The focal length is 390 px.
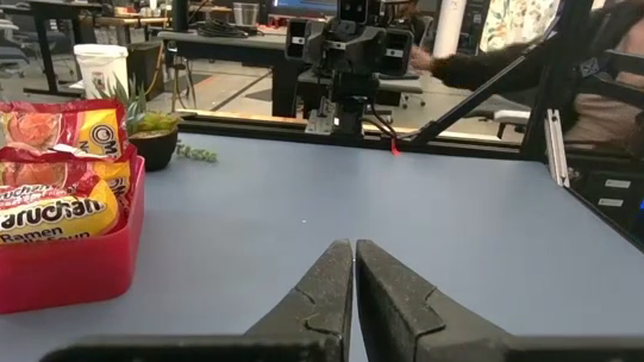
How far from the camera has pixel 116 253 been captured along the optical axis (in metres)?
0.310

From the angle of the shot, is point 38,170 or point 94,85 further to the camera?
point 94,85

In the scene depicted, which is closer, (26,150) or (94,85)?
(26,150)

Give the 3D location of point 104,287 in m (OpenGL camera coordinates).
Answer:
(-0.184, -0.090, -0.319)

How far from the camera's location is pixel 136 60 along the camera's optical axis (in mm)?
4016

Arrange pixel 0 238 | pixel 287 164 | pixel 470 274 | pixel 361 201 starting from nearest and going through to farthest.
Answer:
pixel 0 238 < pixel 470 274 < pixel 361 201 < pixel 287 164

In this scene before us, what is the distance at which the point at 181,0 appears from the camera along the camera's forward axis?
1.172 m

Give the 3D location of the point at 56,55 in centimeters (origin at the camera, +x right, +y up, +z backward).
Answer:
(-293.0, 138.5, -421.1)

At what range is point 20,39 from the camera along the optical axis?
3689mm

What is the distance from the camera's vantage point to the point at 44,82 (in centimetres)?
423.3

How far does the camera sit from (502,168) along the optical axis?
709 mm

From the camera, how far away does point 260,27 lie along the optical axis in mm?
1393

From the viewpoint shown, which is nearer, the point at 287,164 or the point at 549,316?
the point at 549,316

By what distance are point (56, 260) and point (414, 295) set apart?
0.318m

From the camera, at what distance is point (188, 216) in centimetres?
47.1

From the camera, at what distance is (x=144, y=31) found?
4.464m

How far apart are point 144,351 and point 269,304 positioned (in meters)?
0.316

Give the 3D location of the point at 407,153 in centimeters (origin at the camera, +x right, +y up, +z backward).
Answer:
(16.6, 5.4, -75.2)

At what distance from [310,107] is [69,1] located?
13.070ft

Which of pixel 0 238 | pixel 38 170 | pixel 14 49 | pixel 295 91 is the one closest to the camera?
pixel 0 238

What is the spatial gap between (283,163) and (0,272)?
0.418 m

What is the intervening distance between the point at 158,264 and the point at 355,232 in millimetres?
220

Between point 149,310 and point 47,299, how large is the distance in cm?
8.1
